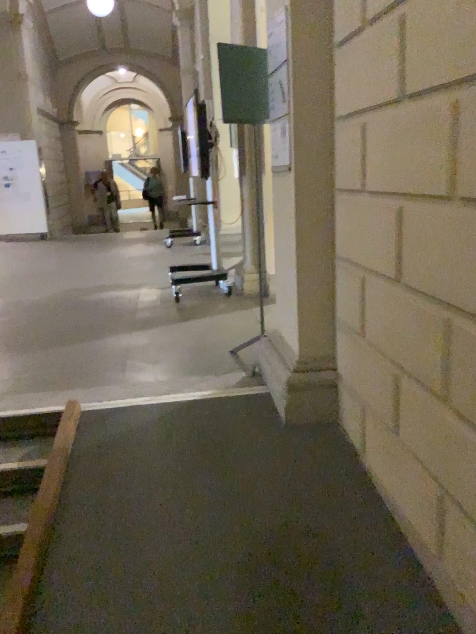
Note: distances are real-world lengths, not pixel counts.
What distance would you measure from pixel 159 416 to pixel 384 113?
70.6 inches

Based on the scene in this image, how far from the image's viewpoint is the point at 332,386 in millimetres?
2743

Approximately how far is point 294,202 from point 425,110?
3.41 ft

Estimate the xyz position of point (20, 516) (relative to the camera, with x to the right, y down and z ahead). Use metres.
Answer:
(-0.94, 0.87, 2.54)

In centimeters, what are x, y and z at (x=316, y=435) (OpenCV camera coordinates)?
(36, 54, 267)

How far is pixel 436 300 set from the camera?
162cm

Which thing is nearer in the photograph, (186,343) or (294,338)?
(294,338)

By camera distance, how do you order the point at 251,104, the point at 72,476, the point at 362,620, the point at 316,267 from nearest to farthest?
1. the point at 362,620
2. the point at 72,476
3. the point at 316,267
4. the point at 251,104

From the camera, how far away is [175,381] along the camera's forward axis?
3353 mm

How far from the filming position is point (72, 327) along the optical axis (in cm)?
459

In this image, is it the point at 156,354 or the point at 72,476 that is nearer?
the point at 72,476

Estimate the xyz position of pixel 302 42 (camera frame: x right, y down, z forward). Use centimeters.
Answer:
(27, -115, 242)

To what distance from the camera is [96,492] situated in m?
2.32

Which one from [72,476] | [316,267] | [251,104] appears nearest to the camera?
[72,476]

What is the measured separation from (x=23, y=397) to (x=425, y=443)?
90.4 inches

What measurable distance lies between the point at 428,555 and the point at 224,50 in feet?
8.69

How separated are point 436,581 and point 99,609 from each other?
103cm

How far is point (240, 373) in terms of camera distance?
3415 millimetres

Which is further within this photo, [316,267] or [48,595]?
[316,267]

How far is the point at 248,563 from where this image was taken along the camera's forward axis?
76.0 inches

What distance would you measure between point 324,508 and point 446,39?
5.25 feet

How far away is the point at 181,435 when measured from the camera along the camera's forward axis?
2729mm

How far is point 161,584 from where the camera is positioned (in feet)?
6.10
